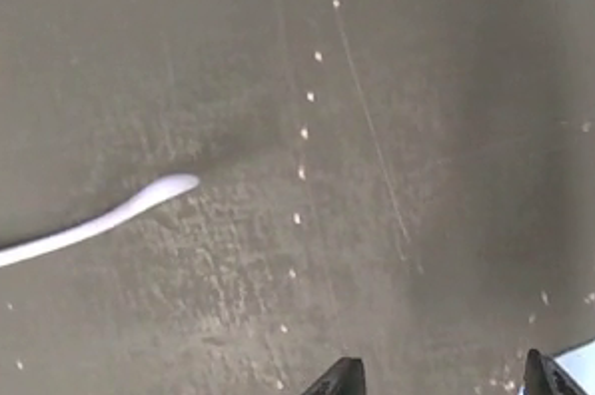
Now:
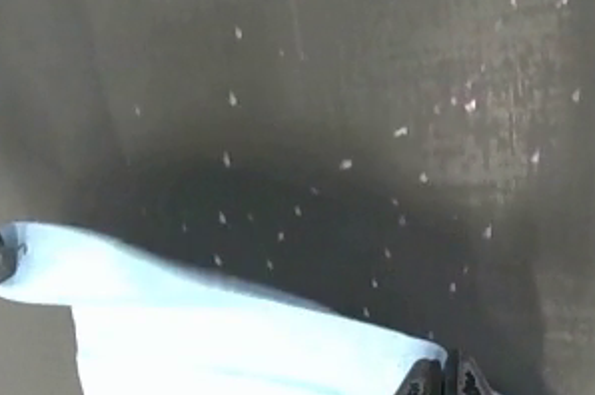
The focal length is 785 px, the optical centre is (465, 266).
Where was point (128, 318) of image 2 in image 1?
out of view
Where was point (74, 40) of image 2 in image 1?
[122, 337]
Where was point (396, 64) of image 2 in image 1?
[437, 353]
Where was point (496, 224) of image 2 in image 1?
out of view
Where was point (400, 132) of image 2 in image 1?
out of view
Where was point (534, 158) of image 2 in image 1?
out of view
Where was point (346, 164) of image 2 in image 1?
out of view
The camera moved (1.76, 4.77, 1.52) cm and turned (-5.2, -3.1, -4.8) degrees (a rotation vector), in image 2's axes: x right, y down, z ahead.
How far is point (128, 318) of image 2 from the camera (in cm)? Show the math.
Match in image 1: out of view, so can't triangulate
Depth by eye ≈ 21.0 cm
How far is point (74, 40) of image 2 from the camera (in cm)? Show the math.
Match in image 1: (122, 337)
Lens distortion: small
Corrected for the turn = (122, 337) rotated by (5.2, 3.1, 4.8) degrees = (171, 238)
Parallax in y = 238 - 40 = 198 px
Pixels from centre = 238 - 266 = -28 px
Depth = (focal length * move down - pixels from centre * move ahead) / parallax = (785 * 4.77 - (-28) * 1.52) / 198 = (3744.45 - (-42.56)) / 198 = 3787.01 / 198 = 19.1 cm
